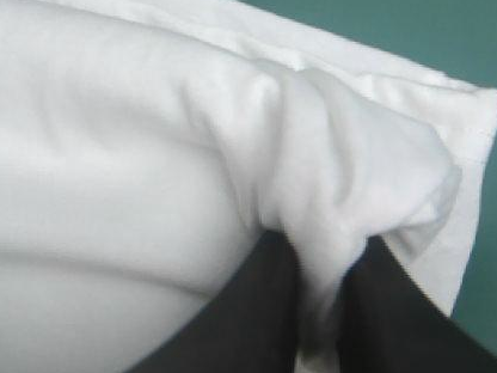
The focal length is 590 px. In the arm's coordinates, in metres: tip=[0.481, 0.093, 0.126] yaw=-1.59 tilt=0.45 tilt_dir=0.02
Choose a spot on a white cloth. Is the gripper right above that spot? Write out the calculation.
White cloth: pixel (132, 118)
Where the gripper would land: (319, 255)
Gap right in the image ≈ -0.044 m
Gap up in the image ≈ 0.028 m
Image right, in the arm's axes = (cos(yaw), sin(yaw)) = (cos(-1.59), sin(-1.59)) = (-0.019, -1.000)
Image up, in the arm's axes = (-sin(yaw), cos(yaw)) = (1.000, -0.019)
Move = gap right × image right + gap up × image up = -0.044 × (-0.019, -1.000) + 0.028 × (1.000, -0.019) = (0.029, 0.043) m
Target = tip + move = (0.481, 0.093) + (0.029, 0.043) = (0.510, 0.136) m
Length of the move = √(0.029² + 0.043²) = 0.052 m
Lined up (within 0.02 m)? 0.052 ≥ 0.02, so no
